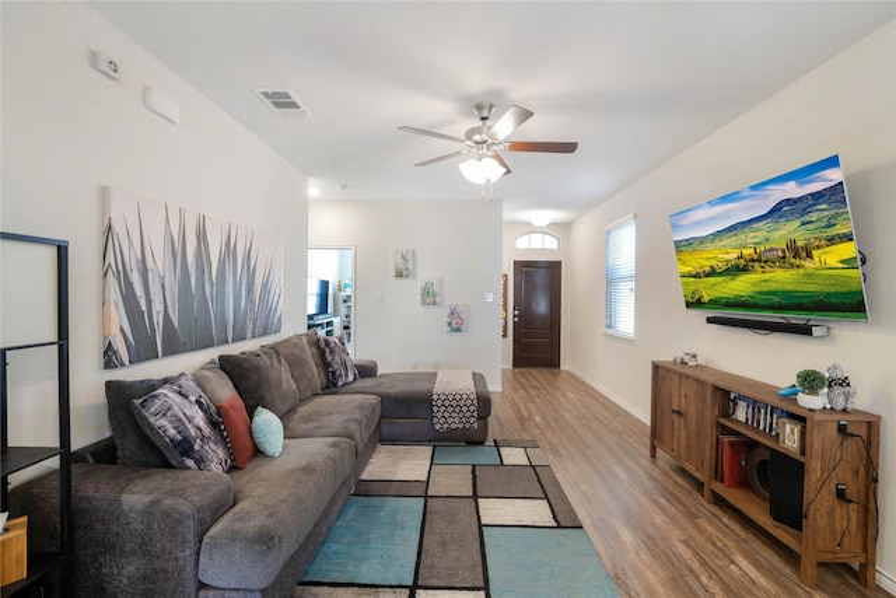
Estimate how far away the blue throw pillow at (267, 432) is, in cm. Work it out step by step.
Edge pixels: (263, 407), (272, 457)
Actual span: about 27.6 cm
Span in pixels = sqrt((272 - 263)^2 + (457 - 407)^2) = 51 px
Focal length: about 400 px
Distance from the camera = focal length * actual span / span in pixels = 400 * 27.6 / 51 = 216.5 cm
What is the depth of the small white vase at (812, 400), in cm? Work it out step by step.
Edge pixels: (796, 398), (826, 400)
Actual span: about 15.2 cm
Span in pixels = sqrt((826 - 796)^2 + (400 - 398)^2) = 30 px
Distance from the camera = focal length * actual span / span in pixels = 400 * 15.2 / 30 = 202.7 cm
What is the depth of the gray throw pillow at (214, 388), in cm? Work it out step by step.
Edge pixels: (202, 367), (227, 399)
Actual span: about 23.3 cm
Span in pixels = sqrt((227 - 202)^2 + (399 - 367)^2) = 41 px
Distance from the camera = focal length * actual span / span in pixels = 400 * 23.3 / 41 = 227.3 cm
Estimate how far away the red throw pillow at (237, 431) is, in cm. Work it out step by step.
Edge pixels: (228, 397), (249, 463)
Actual span: about 36.1 cm
Span in pixels = sqrt((249 - 228)^2 + (463 - 397)^2) = 69 px
Distance from the camera = focal length * actual span / span in pixels = 400 * 36.1 / 69 = 209.3 cm
